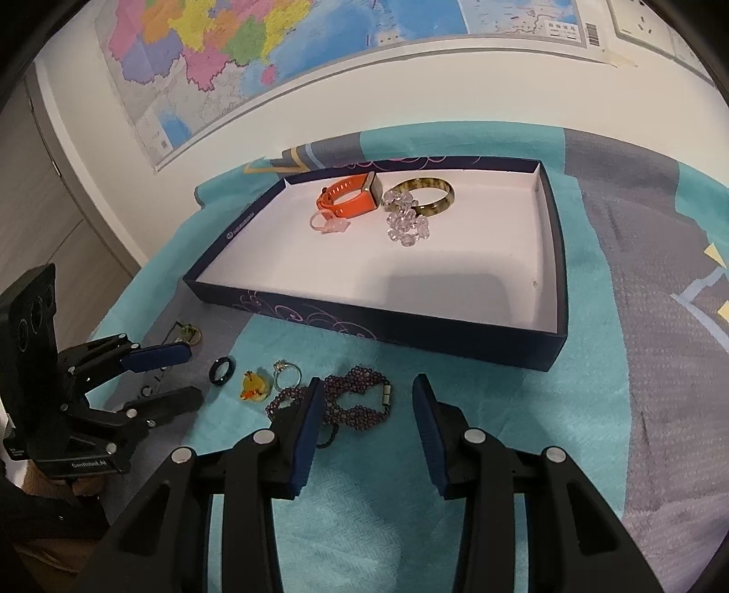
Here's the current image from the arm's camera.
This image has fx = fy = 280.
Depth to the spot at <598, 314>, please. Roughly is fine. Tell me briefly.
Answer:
12 centimetres, roughly.
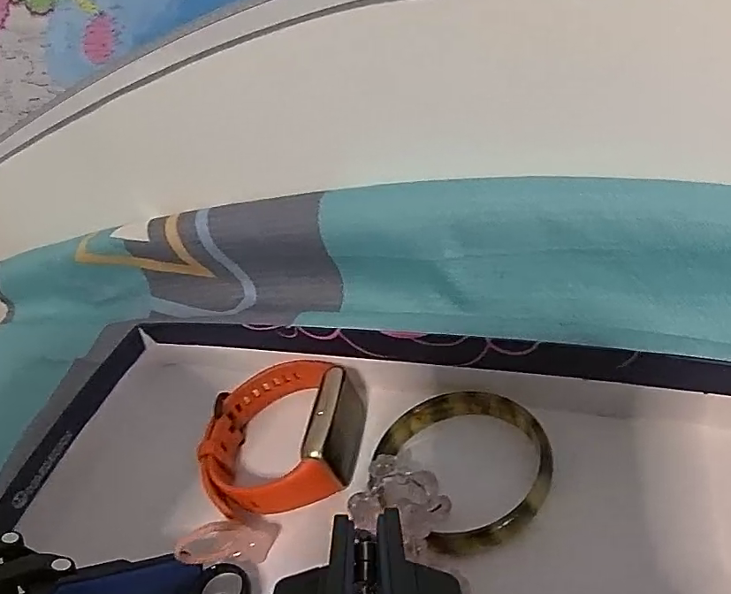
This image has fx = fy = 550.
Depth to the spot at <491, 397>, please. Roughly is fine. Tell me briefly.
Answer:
18 centimetres, roughly.
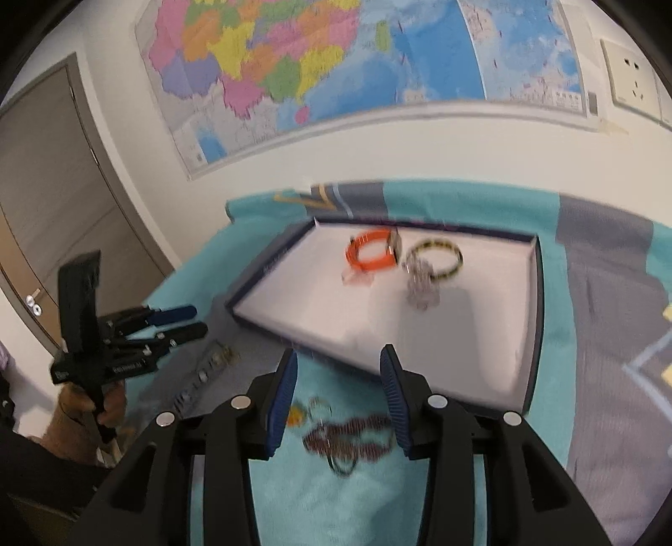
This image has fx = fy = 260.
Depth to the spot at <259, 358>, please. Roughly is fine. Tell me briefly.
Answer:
24 centimetres, roughly.
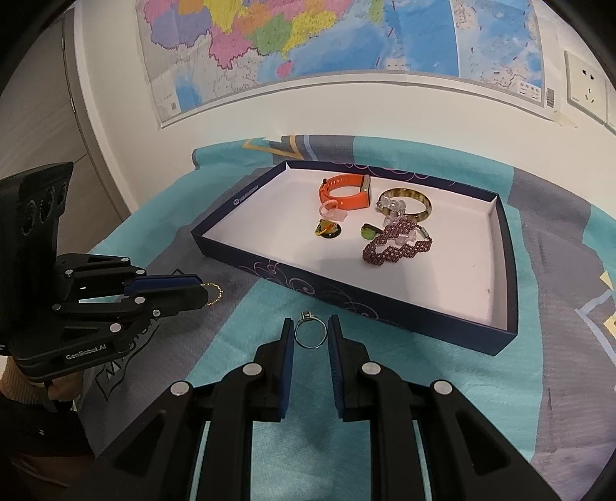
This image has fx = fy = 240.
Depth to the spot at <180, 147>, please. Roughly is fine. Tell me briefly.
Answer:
57 centimetres, roughly.
